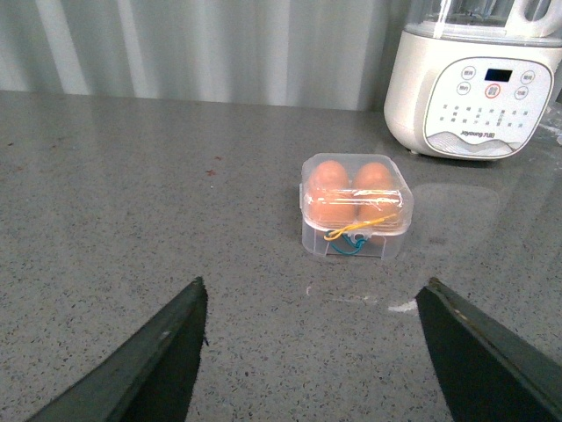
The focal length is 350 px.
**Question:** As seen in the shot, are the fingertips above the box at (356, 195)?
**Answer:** No

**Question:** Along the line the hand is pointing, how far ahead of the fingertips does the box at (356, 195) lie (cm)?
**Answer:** 19.9 centimeters

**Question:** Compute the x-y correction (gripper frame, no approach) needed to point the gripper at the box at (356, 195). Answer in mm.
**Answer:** Right 58 millimeters, down 69 millimeters

